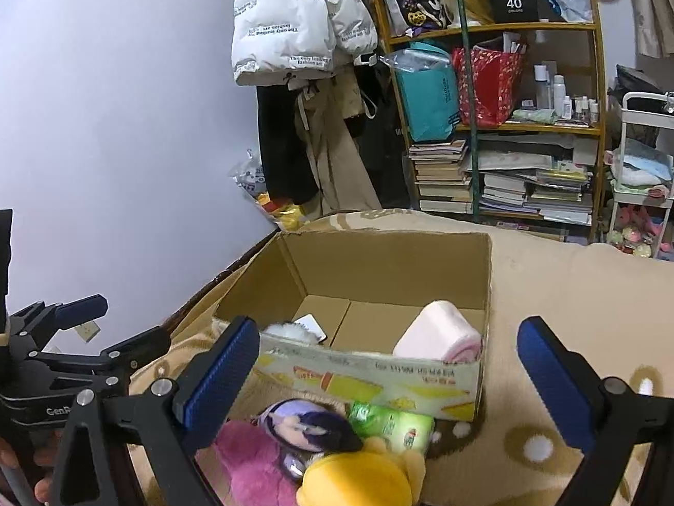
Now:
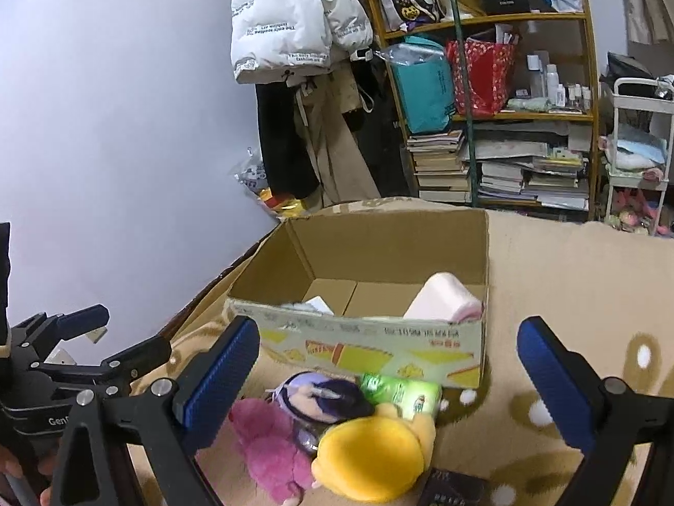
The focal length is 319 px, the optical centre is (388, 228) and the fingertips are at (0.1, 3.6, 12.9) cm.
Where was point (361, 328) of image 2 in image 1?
[350, 361]
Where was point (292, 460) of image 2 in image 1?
[276, 486]
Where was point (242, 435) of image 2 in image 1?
[226, 459]
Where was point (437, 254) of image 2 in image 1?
[436, 277]
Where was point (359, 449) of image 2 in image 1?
[345, 481]
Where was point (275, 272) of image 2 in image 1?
[265, 288]
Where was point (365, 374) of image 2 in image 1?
[355, 403]
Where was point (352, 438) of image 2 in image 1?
[338, 470]
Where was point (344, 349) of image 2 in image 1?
[333, 377]
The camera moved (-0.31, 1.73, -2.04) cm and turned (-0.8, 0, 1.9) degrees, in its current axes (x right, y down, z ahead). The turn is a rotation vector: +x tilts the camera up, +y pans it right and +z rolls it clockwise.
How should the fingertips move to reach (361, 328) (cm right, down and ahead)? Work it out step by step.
Same point in image 1: (350, 361)
Lens distortion: too large to triangulate
Depth by eye ≈ 24.0 cm
Right of the camera ≈ -2.1 cm
Down from the camera ≈ 7.8 cm
From the fingertips = (right, down, depth) − fingertips = (-2.1, 7.8, 24.0) − (0.1, 3.6, 12.9) = (-2.2, 4.2, 11.1) cm
Between the fingers? no
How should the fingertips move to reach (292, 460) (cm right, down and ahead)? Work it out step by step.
Same point in image 1: (276, 486)
Lens distortion: too large to triangulate
Depth by eye ≈ 21.4 cm
Right of the camera ≈ -8.4 cm
Down from the camera ≈ 20.2 cm
From the fingertips = (right, down, depth) − fingertips = (-8.4, 20.2, 21.4) − (0.1, 3.6, 12.9) = (-8.5, 16.6, 8.5) cm
Between the fingers? no
